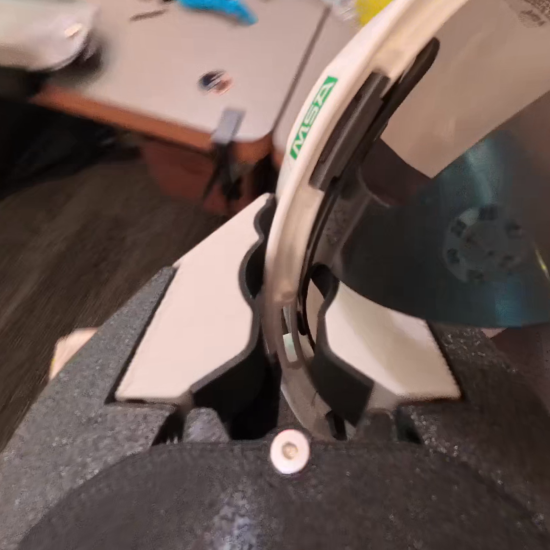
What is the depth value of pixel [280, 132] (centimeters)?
31.7 centimeters
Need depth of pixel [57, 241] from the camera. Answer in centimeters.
101.5 centimeters
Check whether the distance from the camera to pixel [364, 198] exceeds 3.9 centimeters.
Yes
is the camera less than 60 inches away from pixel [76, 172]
Yes
